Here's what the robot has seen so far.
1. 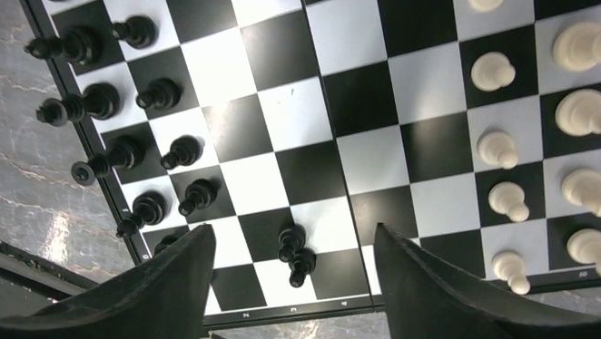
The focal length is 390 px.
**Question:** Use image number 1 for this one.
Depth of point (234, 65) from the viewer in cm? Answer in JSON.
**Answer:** {"estimate_cm": 20}

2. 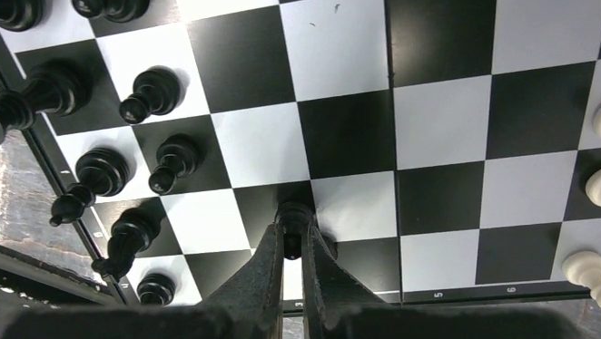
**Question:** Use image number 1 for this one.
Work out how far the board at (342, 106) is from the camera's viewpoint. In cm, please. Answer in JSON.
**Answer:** {"estimate_cm": 19}

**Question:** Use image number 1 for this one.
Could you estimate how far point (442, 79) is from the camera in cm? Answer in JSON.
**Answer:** {"estimate_cm": 18}

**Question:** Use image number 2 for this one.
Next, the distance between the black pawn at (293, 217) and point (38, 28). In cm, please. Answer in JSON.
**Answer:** {"estimate_cm": 11}

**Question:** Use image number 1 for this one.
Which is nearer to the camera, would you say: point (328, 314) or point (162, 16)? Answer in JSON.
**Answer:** {"estimate": "point (162, 16)"}

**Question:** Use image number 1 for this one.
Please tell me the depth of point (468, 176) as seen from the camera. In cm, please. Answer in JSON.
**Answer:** {"estimate_cm": 20}

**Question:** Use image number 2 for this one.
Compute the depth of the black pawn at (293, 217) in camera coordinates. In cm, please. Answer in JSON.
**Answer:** {"estimate_cm": 15}

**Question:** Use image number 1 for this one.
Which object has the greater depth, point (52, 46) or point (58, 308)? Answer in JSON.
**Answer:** {"estimate": "point (52, 46)"}

